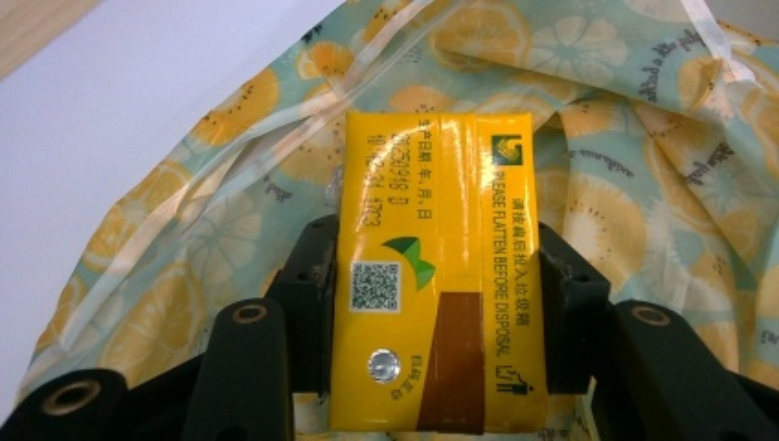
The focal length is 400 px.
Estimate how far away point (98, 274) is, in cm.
14.7
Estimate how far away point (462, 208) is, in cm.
8.6
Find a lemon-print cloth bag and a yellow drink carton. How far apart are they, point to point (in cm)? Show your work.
Lemon-print cloth bag: at (643, 138), depth ≈ 15.8 cm
Yellow drink carton: at (438, 267), depth ≈ 8.3 cm
Difference in the image plane ≈ 10.1 cm
Depth difference = 15.8 − 8.3 = 7.5 cm
Straight-line distance = √(difference in the image plane² + depth difference²) = √(10.1² + 7.5²) = 12.6 cm
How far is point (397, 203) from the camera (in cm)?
8.7
